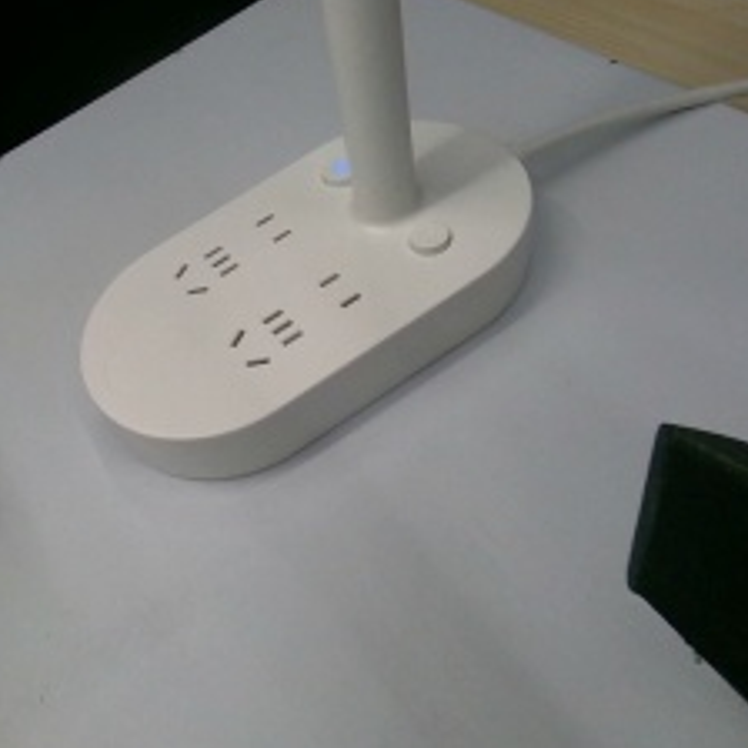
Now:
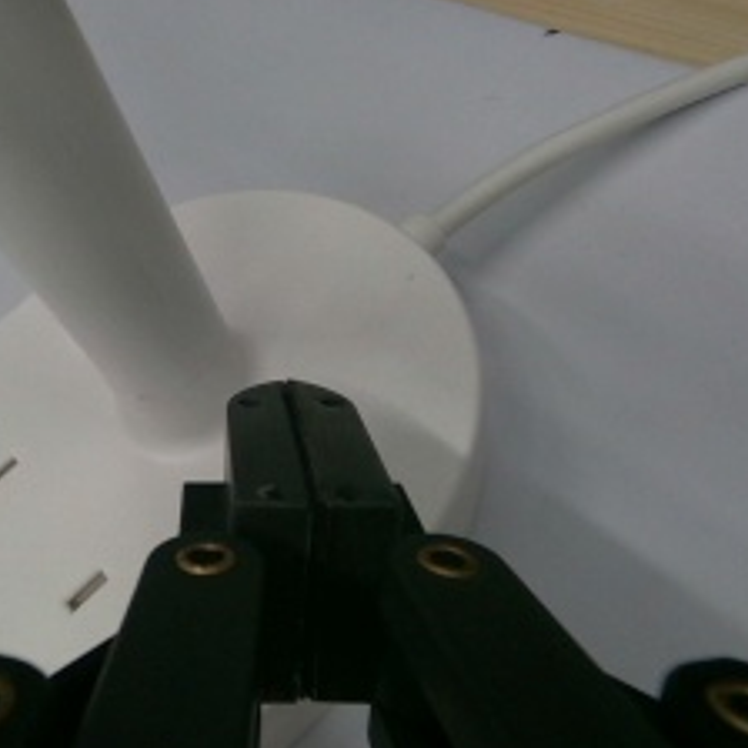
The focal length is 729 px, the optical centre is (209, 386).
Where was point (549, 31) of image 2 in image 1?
[611, 61]
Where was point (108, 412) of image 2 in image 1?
[342, 213]
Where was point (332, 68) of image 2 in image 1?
[474, 67]
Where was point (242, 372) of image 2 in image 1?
[418, 201]
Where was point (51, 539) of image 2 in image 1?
[312, 261]
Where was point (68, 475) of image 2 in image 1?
[320, 237]
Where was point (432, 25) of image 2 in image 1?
[541, 48]
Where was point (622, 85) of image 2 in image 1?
[648, 95]
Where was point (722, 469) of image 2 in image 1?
[649, 278]
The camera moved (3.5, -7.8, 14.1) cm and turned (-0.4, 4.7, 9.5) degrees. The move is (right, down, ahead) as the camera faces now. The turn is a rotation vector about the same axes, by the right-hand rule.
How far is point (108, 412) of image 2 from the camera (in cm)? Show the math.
Same point in image 1: (342, 213)
Lens distortion: small
Without the rotation = (342, 213) rotated by (0.4, -4.7, -9.5) degrees = (251, 195)
Shift in y = 195 − 412 = -217 px
Pixels from centre = 195 − 386 = -191 px
Depth = (focal length × move down − pixels from centre × move ahead) ÷ shift = (729 × (-7.8) − (-191) × 14.1) ÷ (-217) = (-5686.2 − (-2693.1)) ÷ (-217) = -2993.1 ÷ (-217) = 13.8 cm
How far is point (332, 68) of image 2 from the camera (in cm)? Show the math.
Same point in image 1: (474, 67)
Lens distortion: small
Without the rotation = (474, 67) rotated by (0.4, -4.7, -9.5) degrees = (354, 35)
Shift in y = 35 − 68 = -33 px
Pixels from centre = 35 − 386 = -351 px
Depth = (focal length × move down − pixels from centre × move ahead) ÷ shift = (729 × (-7.8) − (-351) × 14.1) ÷ (-33) = (-5686.2 − (-4949.1)) ÷ (-33) = -737.1 ÷ (-33) = 22.3 cm
